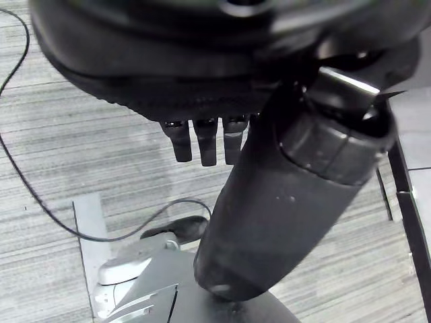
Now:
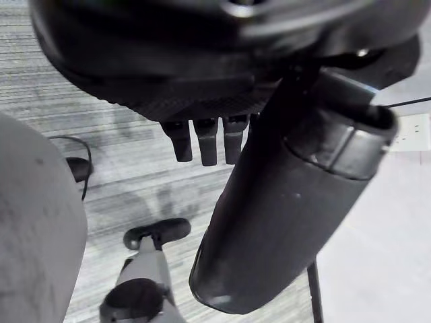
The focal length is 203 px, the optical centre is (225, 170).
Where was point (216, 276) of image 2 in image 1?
on the gripper
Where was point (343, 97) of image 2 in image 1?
on the gripper
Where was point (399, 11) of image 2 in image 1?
on the gripper
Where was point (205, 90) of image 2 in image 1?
on the gripper
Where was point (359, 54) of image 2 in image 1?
on the gripper
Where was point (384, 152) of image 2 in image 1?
on the gripper
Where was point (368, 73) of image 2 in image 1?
on the gripper
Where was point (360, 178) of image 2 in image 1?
on the gripper
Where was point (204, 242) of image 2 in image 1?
on the gripper
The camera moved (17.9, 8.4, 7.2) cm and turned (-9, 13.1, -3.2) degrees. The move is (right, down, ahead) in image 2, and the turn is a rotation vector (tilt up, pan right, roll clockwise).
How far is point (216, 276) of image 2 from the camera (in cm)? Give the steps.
Same point in image 1: it moves with the camera, so can't triangulate
Depth ≈ 8.5 cm
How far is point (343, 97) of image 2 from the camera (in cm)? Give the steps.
Same point in image 1: it moves with the camera, so can't triangulate
Depth ≈ 4.8 cm
